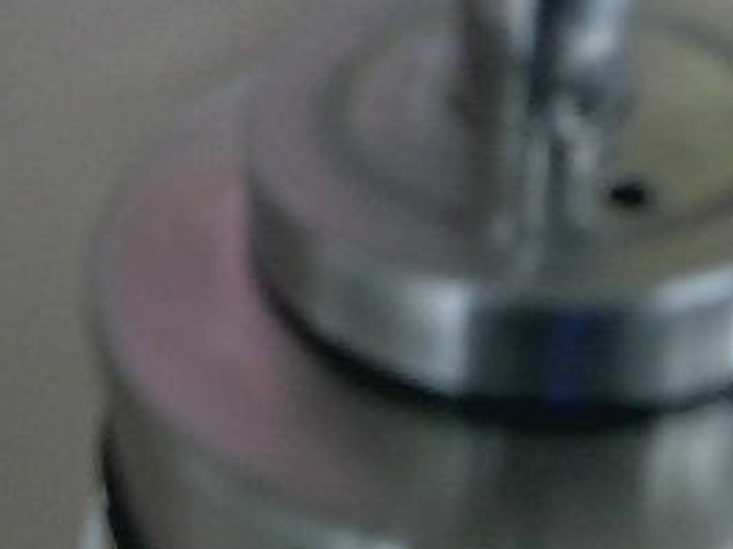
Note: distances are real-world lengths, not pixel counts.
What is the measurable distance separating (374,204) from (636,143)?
53 millimetres

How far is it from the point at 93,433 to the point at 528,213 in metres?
0.152

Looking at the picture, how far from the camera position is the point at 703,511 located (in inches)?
7.65

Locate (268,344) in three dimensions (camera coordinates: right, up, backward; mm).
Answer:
(-16, -11, -209)

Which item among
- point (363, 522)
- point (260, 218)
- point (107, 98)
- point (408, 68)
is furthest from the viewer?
point (107, 98)

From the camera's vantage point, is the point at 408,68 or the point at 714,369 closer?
the point at 714,369

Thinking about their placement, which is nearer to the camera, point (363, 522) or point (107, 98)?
point (363, 522)

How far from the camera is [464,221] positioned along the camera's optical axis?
0.197 meters

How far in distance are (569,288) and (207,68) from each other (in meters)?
0.118

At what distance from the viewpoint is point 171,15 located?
0.265 m

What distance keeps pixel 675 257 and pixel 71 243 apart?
0.140m

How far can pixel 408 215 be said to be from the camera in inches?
7.77

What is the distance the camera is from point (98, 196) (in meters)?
0.278

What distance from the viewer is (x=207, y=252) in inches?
9.14

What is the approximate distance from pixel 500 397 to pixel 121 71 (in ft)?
0.389

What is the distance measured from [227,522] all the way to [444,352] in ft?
0.136

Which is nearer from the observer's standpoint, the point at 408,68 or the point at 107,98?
the point at 408,68

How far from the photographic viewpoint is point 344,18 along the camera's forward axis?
0.266 m

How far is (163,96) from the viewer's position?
27.4cm

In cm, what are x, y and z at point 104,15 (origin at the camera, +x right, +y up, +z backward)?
(-5.2, 5.2, -25.7)

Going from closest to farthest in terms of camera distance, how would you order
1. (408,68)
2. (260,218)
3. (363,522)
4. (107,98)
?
(363,522), (260,218), (408,68), (107,98)

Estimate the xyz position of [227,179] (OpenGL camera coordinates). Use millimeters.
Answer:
(-27, 18, -248)

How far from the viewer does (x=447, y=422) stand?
0.636ft
